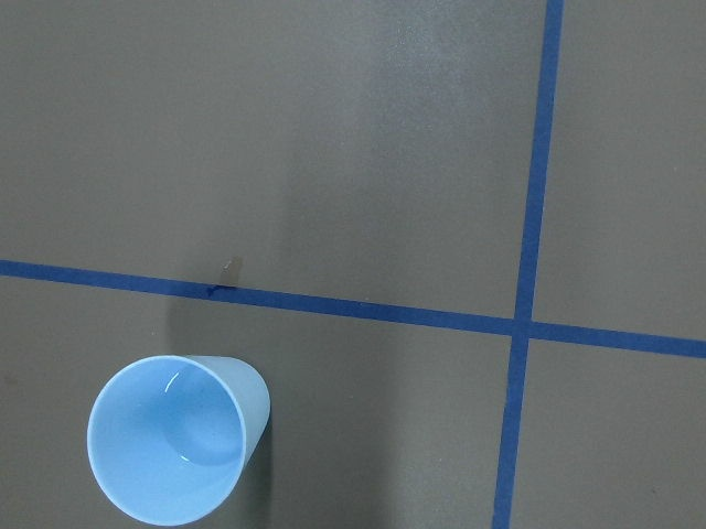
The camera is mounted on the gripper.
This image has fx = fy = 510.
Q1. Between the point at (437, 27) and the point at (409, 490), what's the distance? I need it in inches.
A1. approximately 11.1 inches

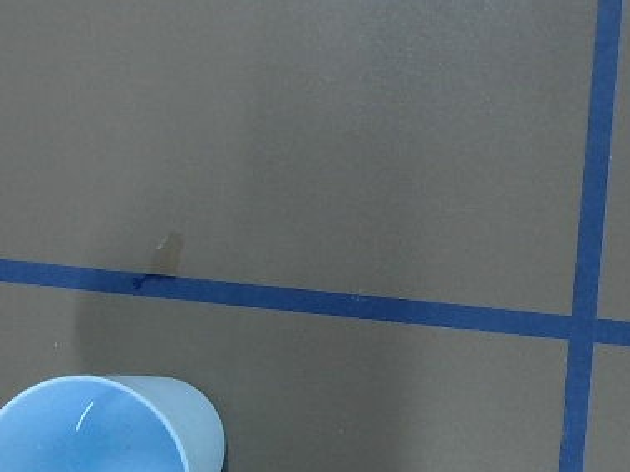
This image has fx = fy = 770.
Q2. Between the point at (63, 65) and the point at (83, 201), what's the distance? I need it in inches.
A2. approximately 2.5 inches

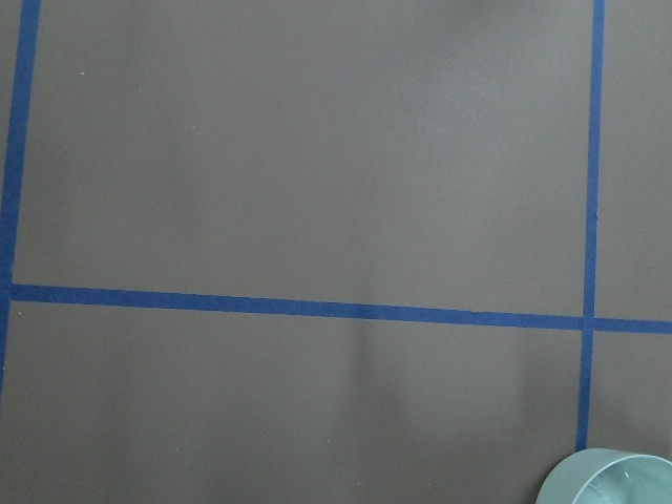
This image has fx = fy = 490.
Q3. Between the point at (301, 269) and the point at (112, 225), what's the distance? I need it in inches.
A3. approximately 4.7 inches

